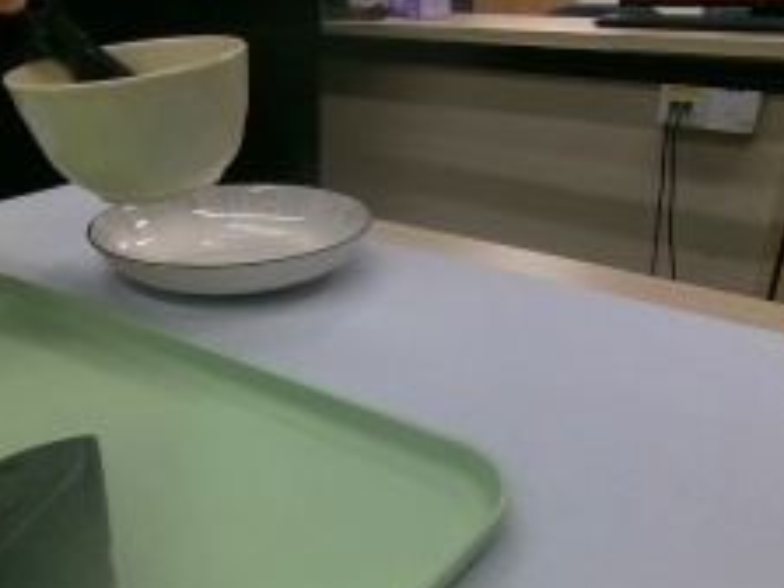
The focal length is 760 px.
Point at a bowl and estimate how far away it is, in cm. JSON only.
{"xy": [138, 134], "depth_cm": 35.4}
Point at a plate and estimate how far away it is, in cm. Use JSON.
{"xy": [229, 239], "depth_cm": 52.9}
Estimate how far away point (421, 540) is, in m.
0.25
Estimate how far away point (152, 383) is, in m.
0.35
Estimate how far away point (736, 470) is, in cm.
29.0
